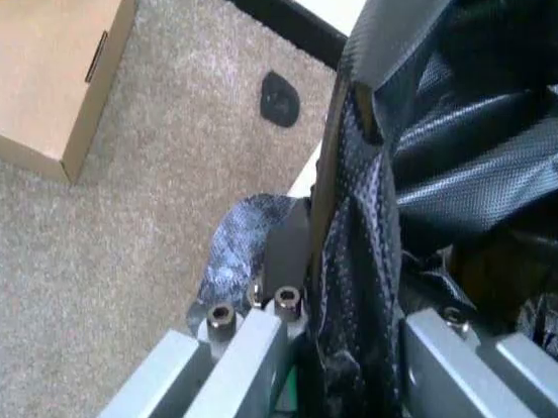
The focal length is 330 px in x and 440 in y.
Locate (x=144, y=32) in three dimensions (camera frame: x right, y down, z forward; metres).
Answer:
(-0.171, -0.168, 0.421)

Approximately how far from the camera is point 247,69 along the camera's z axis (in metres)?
0.466

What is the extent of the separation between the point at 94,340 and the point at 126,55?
0.254m

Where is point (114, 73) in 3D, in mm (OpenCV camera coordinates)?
(-194, -121, 391)

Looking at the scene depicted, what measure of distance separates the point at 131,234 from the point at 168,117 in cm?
11.8

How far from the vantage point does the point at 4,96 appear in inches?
11.76

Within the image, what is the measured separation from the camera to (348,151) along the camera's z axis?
7.8cm

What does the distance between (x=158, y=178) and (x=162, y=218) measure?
0.037 metres

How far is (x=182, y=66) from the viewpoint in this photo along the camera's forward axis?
1.412 feet

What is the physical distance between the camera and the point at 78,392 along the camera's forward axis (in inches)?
12.52

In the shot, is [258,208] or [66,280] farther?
[66,280]

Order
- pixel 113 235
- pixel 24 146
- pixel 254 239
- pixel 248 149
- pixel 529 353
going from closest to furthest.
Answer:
pixel 529 353, pixel 254 239, pixel 24 146, pixel 113 235, pixel 248 149

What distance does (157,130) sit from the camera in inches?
15.80

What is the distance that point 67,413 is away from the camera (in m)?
0.311

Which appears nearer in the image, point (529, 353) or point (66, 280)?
point (529, 353)

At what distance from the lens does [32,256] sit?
328 mm

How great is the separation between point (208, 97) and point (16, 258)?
0.815 ft

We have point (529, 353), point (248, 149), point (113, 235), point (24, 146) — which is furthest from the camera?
point (248, 149)

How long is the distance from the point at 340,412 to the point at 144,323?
0.315m

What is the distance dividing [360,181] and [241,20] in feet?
1.486

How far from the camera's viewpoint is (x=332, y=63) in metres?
0.511

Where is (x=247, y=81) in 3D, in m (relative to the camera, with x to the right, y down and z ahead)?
(-0.044, -0.134, 0.462)

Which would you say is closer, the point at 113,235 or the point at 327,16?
the point at 113,235
